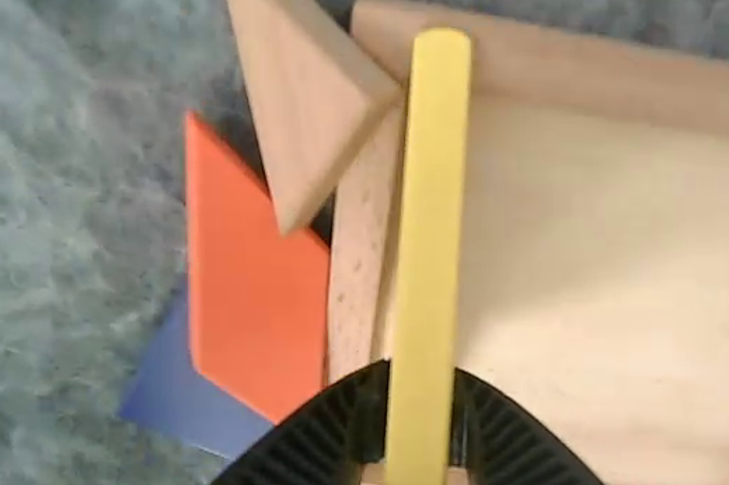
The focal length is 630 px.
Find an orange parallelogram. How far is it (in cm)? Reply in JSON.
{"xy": [254, 286], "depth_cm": 12.6}
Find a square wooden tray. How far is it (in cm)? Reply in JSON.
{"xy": [631, 74], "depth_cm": 10.3}
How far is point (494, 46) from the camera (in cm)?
10.2
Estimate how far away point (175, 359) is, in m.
0.136
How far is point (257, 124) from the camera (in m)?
0.110
